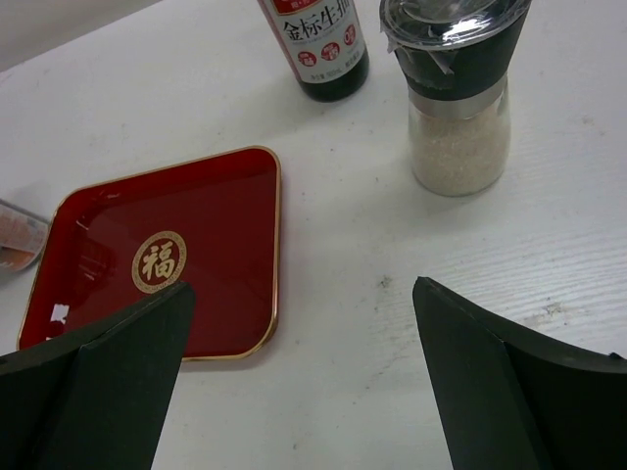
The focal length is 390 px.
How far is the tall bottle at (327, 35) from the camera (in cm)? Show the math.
Real span ~ 5.9 cm
Opposite edges: (285, 56), (358, 21)
Span in the image = sqrt((358 - 285)**2 + (56 - 21)**2) = 81 px
Distance = focal length * real span / span in the image = 390 * 5.9 / 81 = 28.4 cm
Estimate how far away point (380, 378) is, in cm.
23.4
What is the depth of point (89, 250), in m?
0.36
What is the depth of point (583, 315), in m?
0.21
